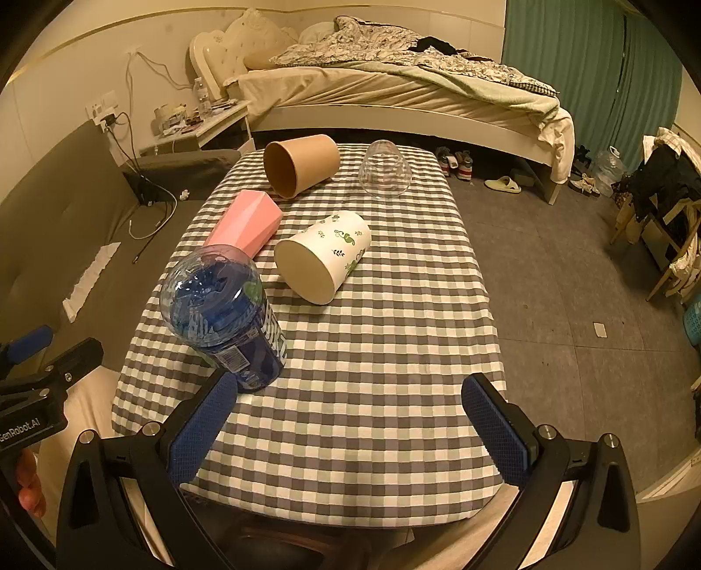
Input: Measured from the camera's view, what's the offset of the white leaf-print cup at [323, 262] from the brown paper cup at [302, 164] in left/right, up/down and forward/back? Use cm.
Output: right 4.1 / down 14.4 / back 10.6
Input: relative to the camera, is the pink faceted cup at [243, 224] farther or closer than the blue printed plastic cup at [227, 320]?
Output: farther
Input: Using the blue printed plastic cup at [227, 320] as the origin, is the pink faceted cup at [243, 224] up or down along the image's vertical axis?
Output: up
Input: Is the white leaf-print cup at [323, 262] skinnier than 14cm? Reply YES or NO.
Output: YES
